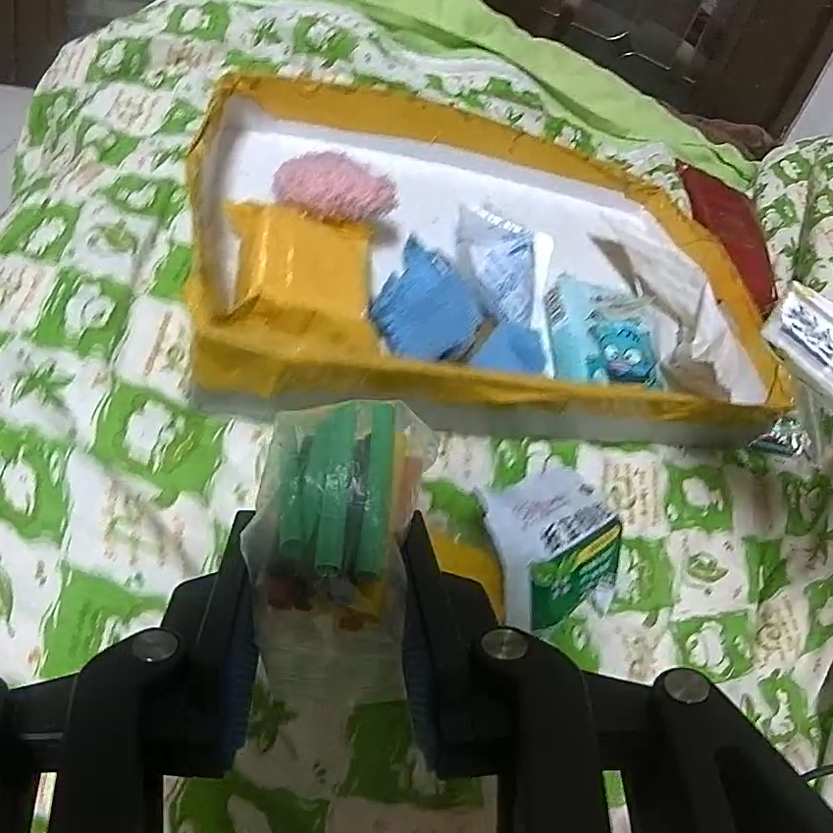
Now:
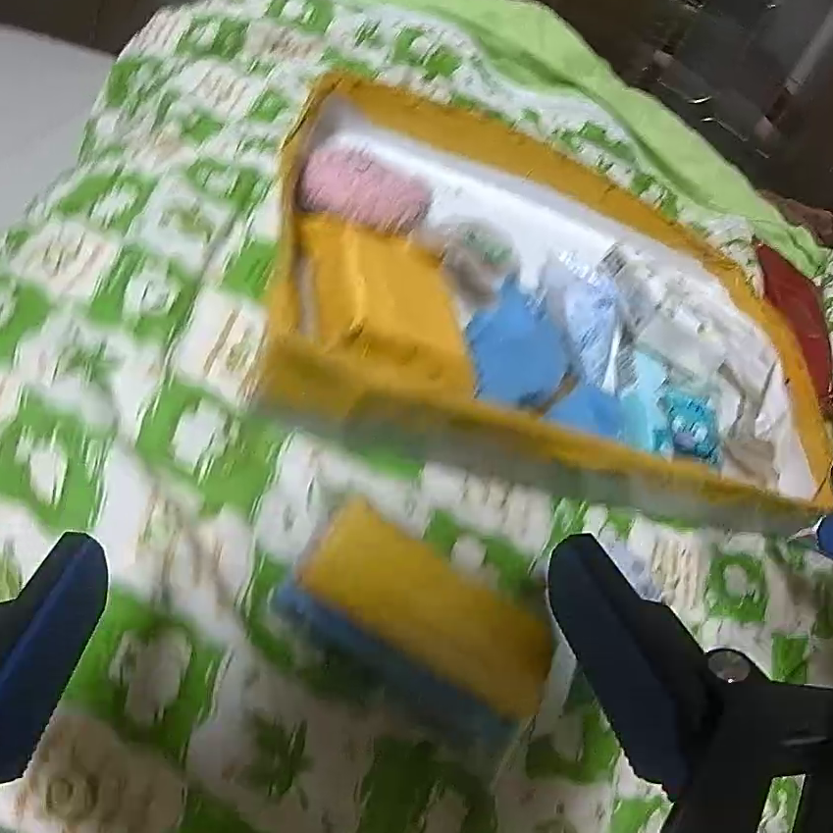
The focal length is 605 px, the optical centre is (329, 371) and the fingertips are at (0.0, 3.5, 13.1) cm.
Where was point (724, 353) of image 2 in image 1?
[651, 281]
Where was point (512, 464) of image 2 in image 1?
[445, 413]
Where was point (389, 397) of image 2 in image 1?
[307, 369]
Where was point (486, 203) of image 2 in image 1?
[396, 172]
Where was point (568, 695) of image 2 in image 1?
[532, 616]
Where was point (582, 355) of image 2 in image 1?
[502, 302]
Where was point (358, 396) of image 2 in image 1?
[279, 372]
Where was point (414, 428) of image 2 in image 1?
[338, 393]
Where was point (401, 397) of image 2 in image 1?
[318, 367]
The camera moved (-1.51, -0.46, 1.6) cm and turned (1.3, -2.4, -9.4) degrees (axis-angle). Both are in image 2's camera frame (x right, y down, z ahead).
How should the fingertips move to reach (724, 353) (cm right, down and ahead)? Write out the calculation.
Same point in image 1: (651, 281)
Lens distortion: too large to triangulate
Depth: about 25.4 cm
Right of the camera: about 19.6 cm
Down from the camera: about -0.9 cm
Offset = (right, down, depth) - fingertips = (19.6, -0.9, 25.4) - (0.0, 3.5, 13.1) = (19.6, -4.4, 12.3) cm
Is that point where the fingertips would close? no
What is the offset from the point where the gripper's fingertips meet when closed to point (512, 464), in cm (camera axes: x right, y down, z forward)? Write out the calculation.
Same point in image 1: (445, 413)
Lens distortion: too large to triangulate
Depth: about 19.4 cm
Right of the camera: about 6.1 cm
Down from the camera: about 3.1 cm
Offset = (right, down, depth) - fingertips = (6.1, 3.1, 19.4) - (0.0, 3.5, 13.1) = (6.1, -0.4, 6.3) cm
Is that point where the fingertips would close? no
